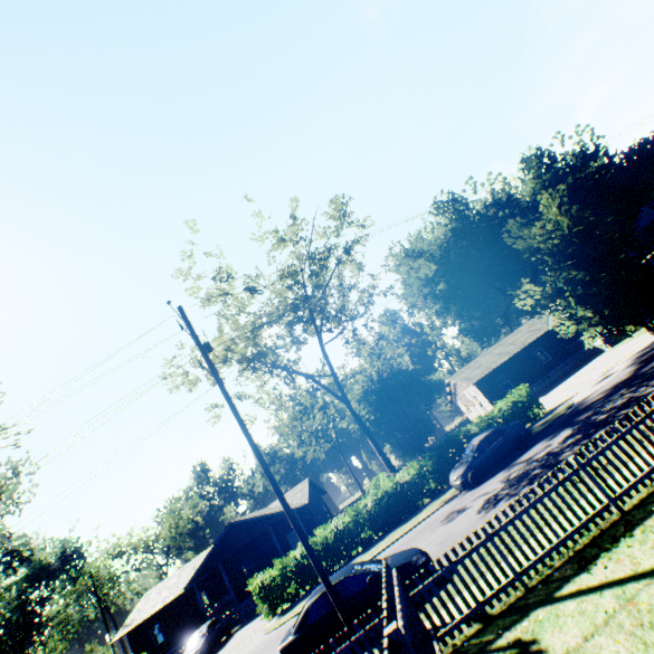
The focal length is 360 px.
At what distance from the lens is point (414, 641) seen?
5.15m

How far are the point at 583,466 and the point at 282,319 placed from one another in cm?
2205

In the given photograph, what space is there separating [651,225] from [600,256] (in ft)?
200

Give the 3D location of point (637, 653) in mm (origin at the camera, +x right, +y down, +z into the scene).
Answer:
(3791, 3981, 4330)

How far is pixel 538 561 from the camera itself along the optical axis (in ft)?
23.6

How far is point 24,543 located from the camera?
6866 centimetres

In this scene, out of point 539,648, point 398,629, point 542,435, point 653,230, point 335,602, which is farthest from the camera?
point 653,230

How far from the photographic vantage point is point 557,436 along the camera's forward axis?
52.9 feet

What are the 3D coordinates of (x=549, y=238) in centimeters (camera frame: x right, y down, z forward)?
(706, -279, 1130)

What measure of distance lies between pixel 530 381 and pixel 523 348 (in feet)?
11.7

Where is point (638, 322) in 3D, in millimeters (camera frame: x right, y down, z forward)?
(9326, -126, 10637)

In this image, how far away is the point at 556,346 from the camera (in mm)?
37302

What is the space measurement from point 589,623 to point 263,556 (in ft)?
116

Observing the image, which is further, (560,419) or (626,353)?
(626,353)

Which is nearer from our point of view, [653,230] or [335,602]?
[335,602]

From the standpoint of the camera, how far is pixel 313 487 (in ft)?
141

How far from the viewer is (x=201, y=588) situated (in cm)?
3401

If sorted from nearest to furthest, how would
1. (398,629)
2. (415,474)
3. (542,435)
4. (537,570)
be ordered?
(398,629) < (537,570) < (542,435) < (415,474)

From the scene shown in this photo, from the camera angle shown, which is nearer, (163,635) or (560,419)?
(560,419)

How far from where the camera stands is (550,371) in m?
36.4

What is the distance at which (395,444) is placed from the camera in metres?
62.7

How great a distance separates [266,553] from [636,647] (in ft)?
118

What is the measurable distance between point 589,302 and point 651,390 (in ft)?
20.0
